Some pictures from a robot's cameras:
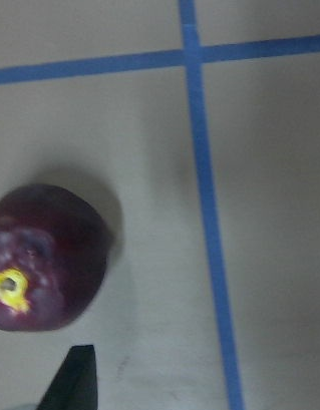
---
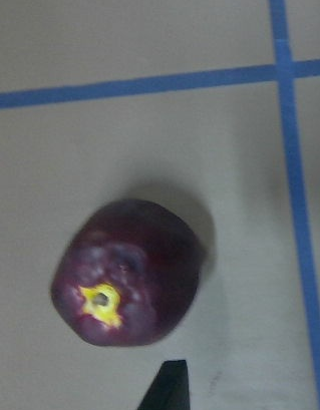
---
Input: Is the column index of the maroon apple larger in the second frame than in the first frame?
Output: Yes.
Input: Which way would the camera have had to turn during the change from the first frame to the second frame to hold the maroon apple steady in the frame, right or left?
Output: Right.
